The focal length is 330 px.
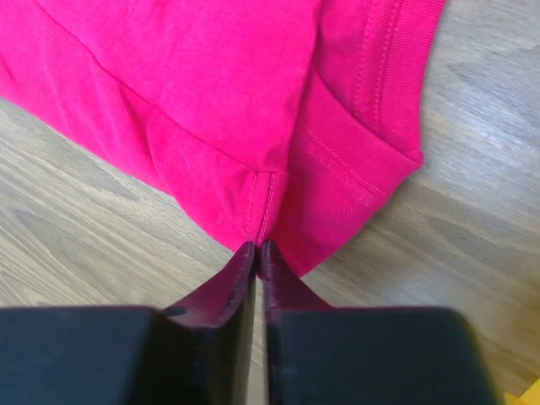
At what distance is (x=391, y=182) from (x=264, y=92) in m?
0.068

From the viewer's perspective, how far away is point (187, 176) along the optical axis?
0.159m

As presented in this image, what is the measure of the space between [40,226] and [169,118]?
15.6 cm

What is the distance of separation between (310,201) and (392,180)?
37mm

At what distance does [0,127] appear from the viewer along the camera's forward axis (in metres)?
0.235

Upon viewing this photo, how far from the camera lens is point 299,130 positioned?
0.147 m

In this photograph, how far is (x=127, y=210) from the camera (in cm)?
21.1

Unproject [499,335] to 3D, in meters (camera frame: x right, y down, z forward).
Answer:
(0.102, 0.059, 0.149)

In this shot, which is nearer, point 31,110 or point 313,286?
point 313,286

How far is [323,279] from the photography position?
173mm

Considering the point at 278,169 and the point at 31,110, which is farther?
the point at 31,110

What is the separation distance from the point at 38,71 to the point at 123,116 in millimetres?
71

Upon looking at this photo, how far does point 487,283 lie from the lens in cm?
14.5

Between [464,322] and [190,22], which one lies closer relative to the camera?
[464,322]

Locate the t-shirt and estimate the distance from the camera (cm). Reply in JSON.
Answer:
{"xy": [211, 85], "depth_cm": 15.4}

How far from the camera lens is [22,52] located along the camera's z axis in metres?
0.193

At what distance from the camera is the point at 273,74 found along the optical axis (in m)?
0.144

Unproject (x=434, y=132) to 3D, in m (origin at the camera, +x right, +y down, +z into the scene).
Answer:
(0.068, -0.031, 0.139)
